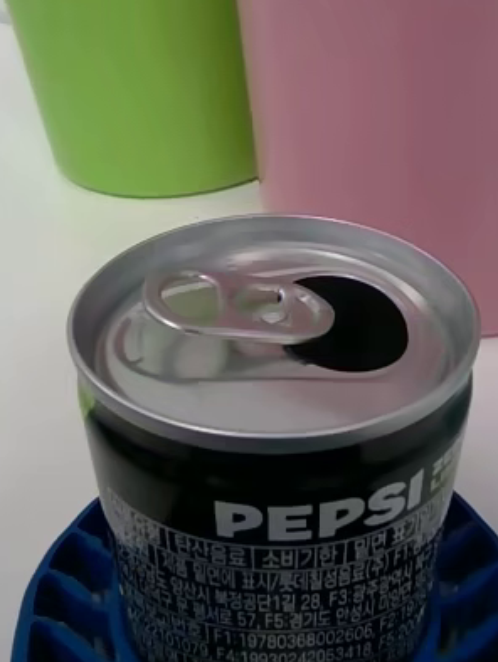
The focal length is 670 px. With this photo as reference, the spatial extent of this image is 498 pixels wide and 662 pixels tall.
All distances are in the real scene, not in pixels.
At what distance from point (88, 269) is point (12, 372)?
6.3 cm

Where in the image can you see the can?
[275, 474]

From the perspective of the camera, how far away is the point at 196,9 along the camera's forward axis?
267 millimetres

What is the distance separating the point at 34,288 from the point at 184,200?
87 mm

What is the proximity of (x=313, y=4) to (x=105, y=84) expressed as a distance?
0.144 metres

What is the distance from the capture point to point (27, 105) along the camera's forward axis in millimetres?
449

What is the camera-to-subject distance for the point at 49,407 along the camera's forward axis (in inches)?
8.90

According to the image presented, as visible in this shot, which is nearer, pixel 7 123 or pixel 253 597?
pixel 253 597

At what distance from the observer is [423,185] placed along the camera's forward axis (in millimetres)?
195

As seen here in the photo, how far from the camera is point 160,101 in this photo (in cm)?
29.4

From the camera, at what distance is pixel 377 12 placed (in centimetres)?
16.6

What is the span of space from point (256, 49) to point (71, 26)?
11.1cm

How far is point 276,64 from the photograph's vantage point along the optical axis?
20.1cm

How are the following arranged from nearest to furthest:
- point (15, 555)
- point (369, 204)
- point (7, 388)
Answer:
1. point (15, 555)
2. point (369, 204)
3. point (7, 388)

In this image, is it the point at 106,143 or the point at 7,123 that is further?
the point at 7,123

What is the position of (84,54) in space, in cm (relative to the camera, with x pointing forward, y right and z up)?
(28.5, -7.2, 12.2)

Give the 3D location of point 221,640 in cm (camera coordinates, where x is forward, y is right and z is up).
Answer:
(9.6, -0.4, -4.3)

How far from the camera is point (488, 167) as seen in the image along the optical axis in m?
0.186
